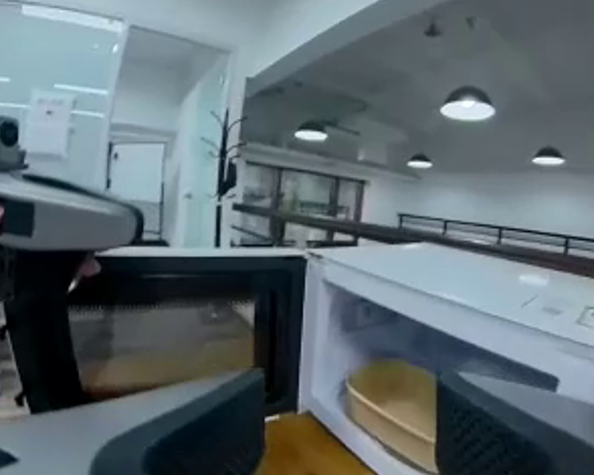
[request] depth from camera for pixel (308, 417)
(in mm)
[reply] ~402 millimeters.
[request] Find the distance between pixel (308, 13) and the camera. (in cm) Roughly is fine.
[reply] ~180 centimeters.
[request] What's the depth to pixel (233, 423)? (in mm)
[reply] ~81 millimeters.
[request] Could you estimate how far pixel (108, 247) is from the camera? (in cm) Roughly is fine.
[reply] ~16 centimeters.
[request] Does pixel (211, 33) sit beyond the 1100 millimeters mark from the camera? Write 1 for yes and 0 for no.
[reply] 1
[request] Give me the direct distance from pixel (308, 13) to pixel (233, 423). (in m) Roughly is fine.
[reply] ~2.33 meters.
